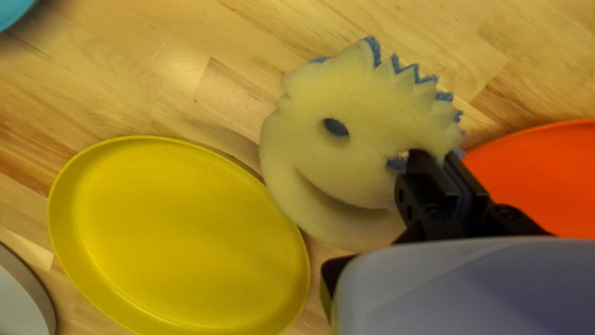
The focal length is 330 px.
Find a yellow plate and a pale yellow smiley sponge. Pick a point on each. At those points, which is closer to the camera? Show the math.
Yellow plate: at (180, 248), depth ≈ 32.5 cm
Pale yellow smiley sponge: at (362, 112), depth ≈ 14.1 cm
Compare the depths: 14.1 < 32.5
Answer: pale yellow smiley sponge
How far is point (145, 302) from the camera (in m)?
0.37
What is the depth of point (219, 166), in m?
0.28
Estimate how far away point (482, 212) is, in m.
0.12
